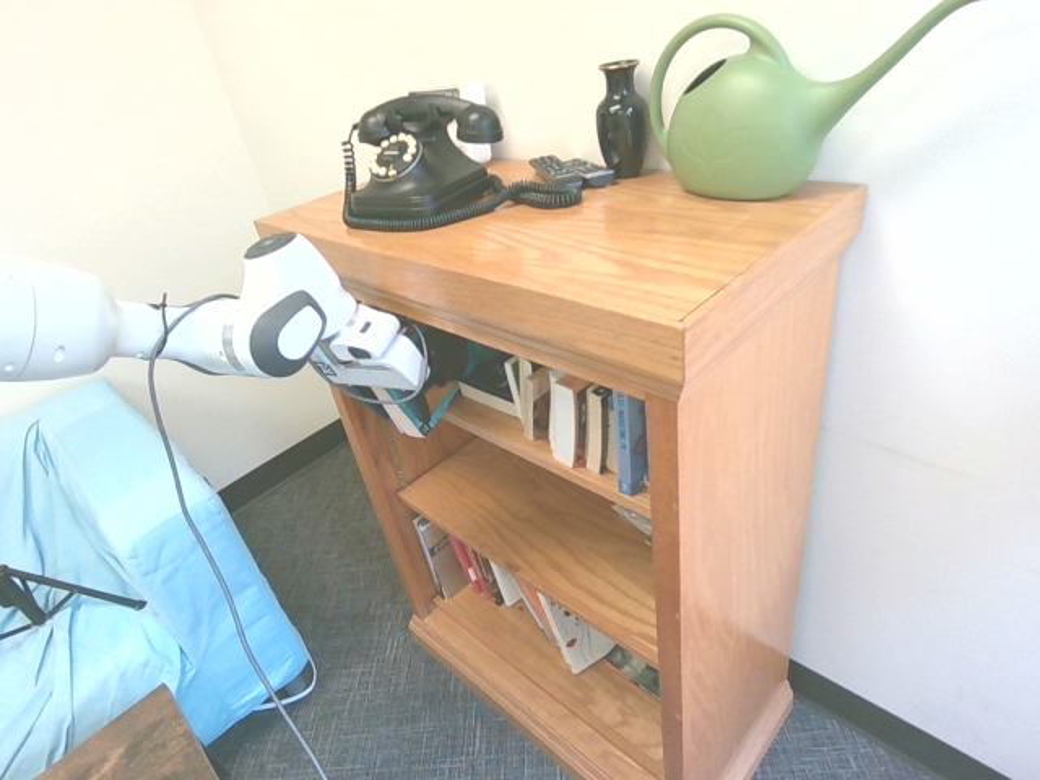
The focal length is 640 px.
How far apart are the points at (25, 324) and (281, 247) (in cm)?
28.2
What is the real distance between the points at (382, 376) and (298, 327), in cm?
16.4
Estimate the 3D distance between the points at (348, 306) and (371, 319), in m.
0.034
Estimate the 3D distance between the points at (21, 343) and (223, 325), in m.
0.235
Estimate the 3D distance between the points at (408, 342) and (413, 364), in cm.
3.1
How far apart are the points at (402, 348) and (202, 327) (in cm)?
23.8
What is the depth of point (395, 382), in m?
0.882
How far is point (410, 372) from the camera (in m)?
0.850
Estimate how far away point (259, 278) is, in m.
0.738
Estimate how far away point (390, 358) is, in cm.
83.3
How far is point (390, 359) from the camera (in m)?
0.832
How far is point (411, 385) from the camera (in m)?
0.869
